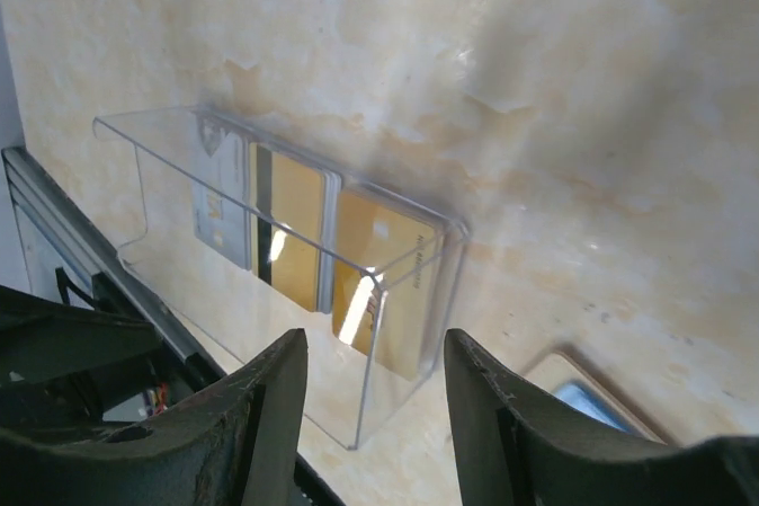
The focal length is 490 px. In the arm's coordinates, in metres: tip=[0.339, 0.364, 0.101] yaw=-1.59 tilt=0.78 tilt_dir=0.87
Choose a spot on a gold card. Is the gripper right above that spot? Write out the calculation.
Gold card: pixel (380, 231)
Spot straight below the gripper: (490, 260)
Offset right in the image: about -0.049 m
Offset up in the image: about 0.007 m
Image right, in the arm's axes = (cos(yaw), sin(yaw)) = (cos(-1.59), sin(-1.59)) = (-0.019, -1.000)
Image up, in the arm's axes = (-sin(yaw), cos(yaw)) = (1.000, -0.019)
Move = offset right * image right + offset up * image up = -0.049 * (-0.019, -1.000) + 0.007 * (1.000, -0.019) = (0.008, 0.049) m
Target = tip + move = (0.339, 0.364) + (0.008, 0.049) = (0.347, 0.413) m
Length of the move = sqrt(0.008^2 + 0.049^2) = 0.050 m
Lined up (within 0.02 m)? 0.050 >= 0.02, so no
